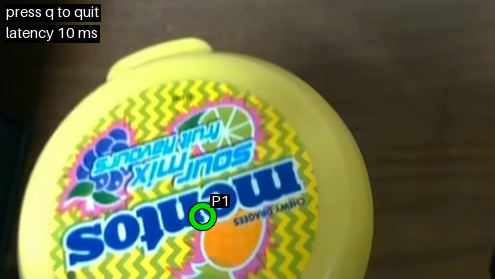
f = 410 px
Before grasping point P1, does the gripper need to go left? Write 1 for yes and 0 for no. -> 1
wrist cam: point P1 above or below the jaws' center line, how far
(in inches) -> In the wrist view, the vertical jog that puts the tool tip in line with point P1 is 1.3 inches up.
